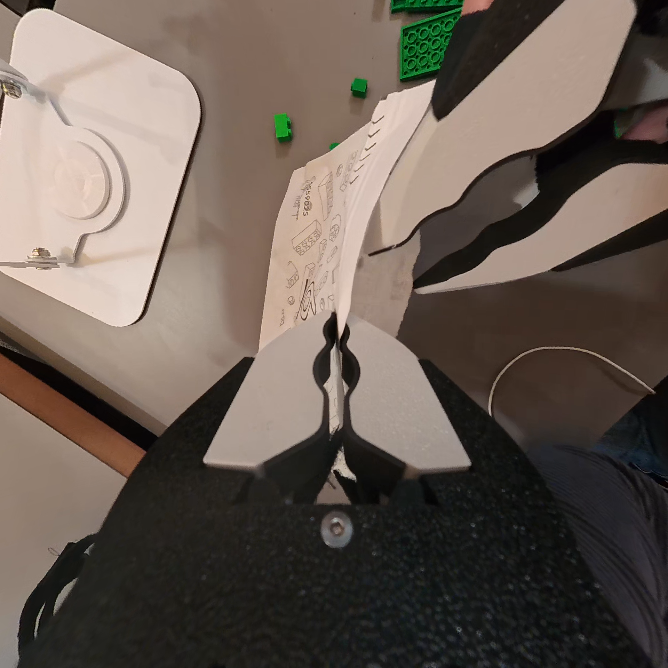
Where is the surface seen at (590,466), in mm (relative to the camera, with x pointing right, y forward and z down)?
(193, 210, 100)

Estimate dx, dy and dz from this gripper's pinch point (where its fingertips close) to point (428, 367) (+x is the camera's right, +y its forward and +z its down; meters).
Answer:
(0.030, -0.051, 0.020)

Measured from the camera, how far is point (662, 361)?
0.23 meters

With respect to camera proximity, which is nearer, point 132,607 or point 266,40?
point 132,607

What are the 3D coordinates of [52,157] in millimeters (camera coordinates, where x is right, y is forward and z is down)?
(-241, 240, -151)

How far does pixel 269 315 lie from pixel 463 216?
17.8 cm

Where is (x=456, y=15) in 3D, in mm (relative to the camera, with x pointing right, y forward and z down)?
(85, 194, -220)

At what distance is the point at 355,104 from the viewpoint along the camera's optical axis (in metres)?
0.22

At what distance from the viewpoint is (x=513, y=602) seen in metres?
0.04

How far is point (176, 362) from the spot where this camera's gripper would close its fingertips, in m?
0.21

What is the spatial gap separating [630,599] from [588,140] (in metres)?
0.24

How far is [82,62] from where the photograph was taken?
0.749ft

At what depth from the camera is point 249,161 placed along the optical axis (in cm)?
23.4

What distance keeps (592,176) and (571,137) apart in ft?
0.07

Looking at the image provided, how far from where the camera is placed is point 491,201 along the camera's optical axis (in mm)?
220

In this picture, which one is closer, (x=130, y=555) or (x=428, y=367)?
(x=130, y=555)

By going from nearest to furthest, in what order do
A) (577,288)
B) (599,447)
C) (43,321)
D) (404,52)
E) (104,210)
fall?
1. (404,52)
2. (577,288)
3. (104,210)
4. (43,321)
5. (599,447)

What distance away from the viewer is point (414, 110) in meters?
0.12

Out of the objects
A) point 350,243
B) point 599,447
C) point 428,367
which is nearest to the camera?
point 428,367

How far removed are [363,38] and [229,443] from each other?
0.29 m

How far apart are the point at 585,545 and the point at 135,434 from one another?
1.277 ft

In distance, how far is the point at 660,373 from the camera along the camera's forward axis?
230 mm

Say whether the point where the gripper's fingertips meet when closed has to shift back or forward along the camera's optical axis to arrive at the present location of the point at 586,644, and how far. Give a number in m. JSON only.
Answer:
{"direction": "back", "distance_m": 0.106}

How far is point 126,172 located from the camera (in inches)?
9.56

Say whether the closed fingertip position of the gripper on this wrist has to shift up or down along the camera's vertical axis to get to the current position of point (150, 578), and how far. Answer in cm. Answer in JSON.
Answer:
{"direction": "down", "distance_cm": 4.7}

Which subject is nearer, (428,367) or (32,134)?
(428,367)

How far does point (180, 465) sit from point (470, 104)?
0.12 m
